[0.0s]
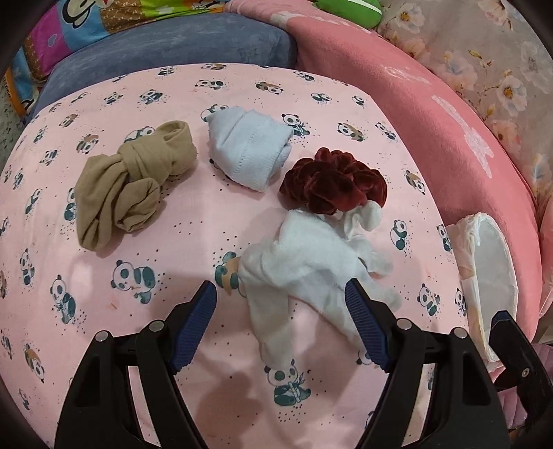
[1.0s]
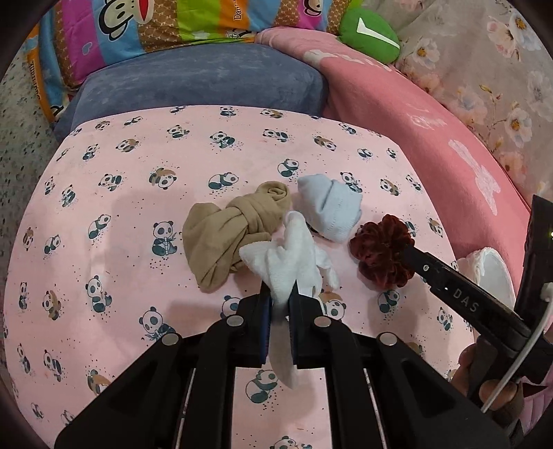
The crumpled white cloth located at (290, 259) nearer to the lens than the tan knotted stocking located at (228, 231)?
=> Yes.
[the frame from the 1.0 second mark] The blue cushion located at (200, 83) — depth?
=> 36 cm.
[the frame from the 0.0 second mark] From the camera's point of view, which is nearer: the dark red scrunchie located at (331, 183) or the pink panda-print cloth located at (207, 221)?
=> The dark red scrunchie.
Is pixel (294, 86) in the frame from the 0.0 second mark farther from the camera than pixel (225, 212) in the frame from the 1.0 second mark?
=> Yes.
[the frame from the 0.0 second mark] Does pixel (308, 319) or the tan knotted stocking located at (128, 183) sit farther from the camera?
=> Pixel (308, 319).
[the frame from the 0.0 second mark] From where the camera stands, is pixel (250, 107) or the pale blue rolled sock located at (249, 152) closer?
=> The pale blue rolled sock located at (249, 152).
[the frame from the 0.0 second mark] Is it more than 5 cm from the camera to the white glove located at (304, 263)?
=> Yes.
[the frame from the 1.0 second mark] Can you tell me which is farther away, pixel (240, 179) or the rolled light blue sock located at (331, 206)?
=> Pixel (240, 179).
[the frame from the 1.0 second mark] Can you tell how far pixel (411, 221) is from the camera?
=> 26 cm.
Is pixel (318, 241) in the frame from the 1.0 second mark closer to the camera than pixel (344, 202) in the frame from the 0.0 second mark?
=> No.
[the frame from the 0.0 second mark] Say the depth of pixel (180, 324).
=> 7 cm.
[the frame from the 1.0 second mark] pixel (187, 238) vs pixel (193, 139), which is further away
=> Pixel (193, 139).
